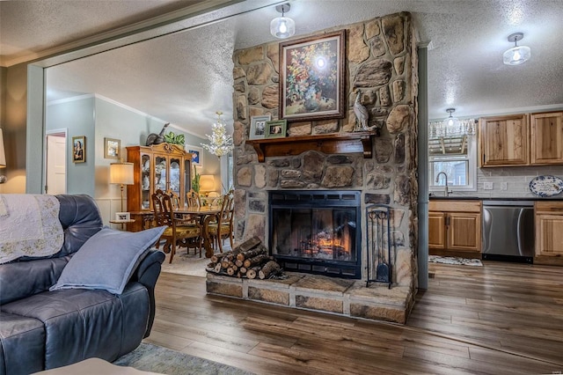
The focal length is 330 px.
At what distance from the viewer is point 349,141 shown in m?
2.96

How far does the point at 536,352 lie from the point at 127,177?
18.4 ft

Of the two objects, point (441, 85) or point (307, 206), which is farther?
point (441, 85)

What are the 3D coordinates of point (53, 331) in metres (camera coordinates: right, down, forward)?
(-1.03, 0.65, 1.49)

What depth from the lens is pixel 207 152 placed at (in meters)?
8.28

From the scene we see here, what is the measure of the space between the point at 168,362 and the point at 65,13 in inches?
118

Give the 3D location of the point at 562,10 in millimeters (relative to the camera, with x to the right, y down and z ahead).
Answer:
(2269, -1431, 2654)

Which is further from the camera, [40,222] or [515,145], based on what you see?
[515,145]

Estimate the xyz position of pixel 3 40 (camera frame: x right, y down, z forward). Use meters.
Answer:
(-2.90, -1.53, 3.44)

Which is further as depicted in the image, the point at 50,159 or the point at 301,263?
the point at 50,159

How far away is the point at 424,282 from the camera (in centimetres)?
336

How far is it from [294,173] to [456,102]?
3.24 meters

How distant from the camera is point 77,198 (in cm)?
230

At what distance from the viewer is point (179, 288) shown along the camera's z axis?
3.36 m

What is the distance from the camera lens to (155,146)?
20.6ft

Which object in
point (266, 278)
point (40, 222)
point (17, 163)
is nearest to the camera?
point (40, 222)

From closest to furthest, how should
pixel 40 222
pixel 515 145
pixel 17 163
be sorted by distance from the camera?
1. pixel 40 222
2. pixel 17 163
3. pixel 515 145

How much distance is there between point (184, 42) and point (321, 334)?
3077mm

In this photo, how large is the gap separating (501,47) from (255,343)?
3589 mm

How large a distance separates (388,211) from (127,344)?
2.16 meters

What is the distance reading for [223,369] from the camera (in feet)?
5.90

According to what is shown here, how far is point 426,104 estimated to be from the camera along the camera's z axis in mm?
3389

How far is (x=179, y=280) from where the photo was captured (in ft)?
12.0
